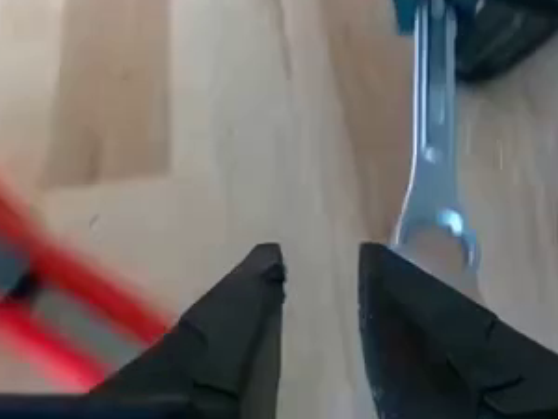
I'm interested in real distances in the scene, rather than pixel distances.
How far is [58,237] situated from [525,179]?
0.480 feet

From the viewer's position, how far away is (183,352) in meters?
0.066

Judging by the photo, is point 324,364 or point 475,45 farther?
point 475,45

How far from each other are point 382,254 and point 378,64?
0.123 metres

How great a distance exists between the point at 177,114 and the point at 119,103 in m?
0.023

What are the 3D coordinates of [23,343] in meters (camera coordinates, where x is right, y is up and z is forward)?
(-0.071, -0.037, 0.169)

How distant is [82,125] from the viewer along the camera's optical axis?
21.2 centimetres

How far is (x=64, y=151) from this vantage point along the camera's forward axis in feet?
0.681

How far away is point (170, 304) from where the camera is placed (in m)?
0.179

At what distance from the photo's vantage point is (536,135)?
0.187 meters

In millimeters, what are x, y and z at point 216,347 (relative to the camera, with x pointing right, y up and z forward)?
(-7, -15, 67)

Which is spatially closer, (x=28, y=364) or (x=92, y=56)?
(x=28, y=364)

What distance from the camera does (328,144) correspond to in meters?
0.195

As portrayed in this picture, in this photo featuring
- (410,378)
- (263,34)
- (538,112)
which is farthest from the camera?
(263,34)

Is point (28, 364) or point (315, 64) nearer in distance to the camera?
point (28, 364)

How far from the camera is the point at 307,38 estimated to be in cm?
21.6

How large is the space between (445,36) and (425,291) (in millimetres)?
114

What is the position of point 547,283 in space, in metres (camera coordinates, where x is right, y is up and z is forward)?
(0.074, -0.020, 0.167)

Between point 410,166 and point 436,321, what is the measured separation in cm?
11.8

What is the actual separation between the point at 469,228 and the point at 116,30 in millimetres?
150

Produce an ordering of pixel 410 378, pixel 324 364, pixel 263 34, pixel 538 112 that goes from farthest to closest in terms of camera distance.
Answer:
pixel 263 34 → pixel 538 112 → pixel 324 364 → pixel 410 378

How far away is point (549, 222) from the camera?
0.175 metres

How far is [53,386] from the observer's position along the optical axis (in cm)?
17.2
